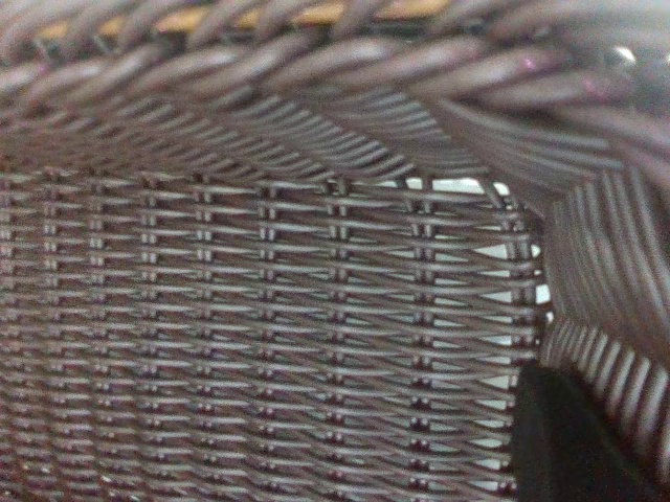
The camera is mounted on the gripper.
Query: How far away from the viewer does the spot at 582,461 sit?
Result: 9.1 centimetres, roughly.
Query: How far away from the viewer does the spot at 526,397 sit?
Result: 11.4 centimetres, roughly.
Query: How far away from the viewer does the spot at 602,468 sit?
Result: 9.0 centimetres, roughly.
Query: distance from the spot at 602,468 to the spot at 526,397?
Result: About 2.5 centimetres.
